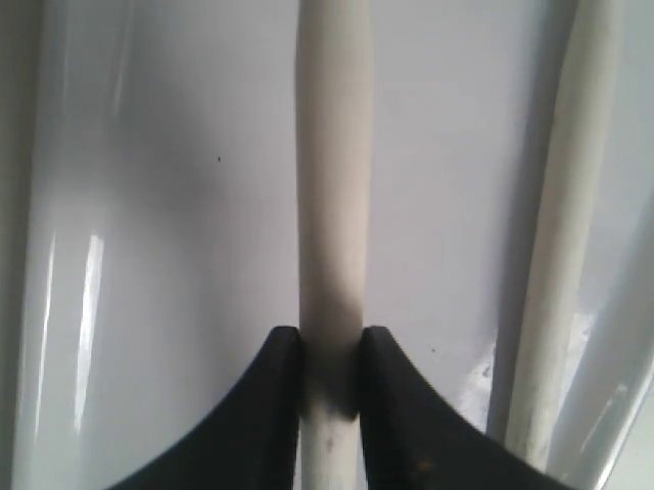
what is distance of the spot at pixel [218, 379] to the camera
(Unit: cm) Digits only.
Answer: 15.9
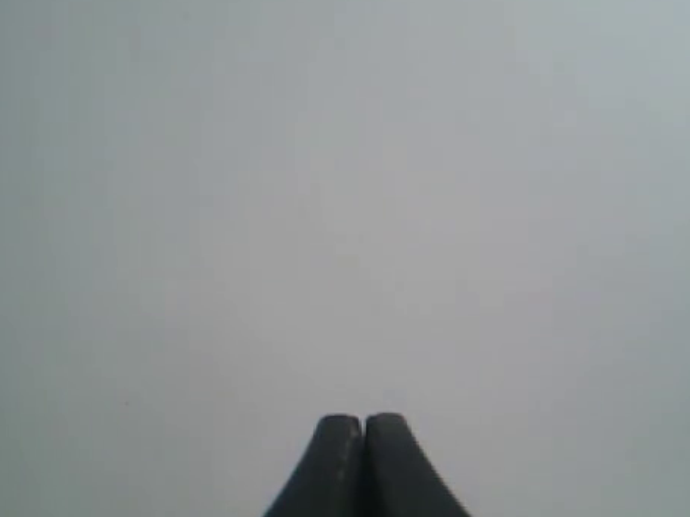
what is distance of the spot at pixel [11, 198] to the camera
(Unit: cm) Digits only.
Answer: 64.8
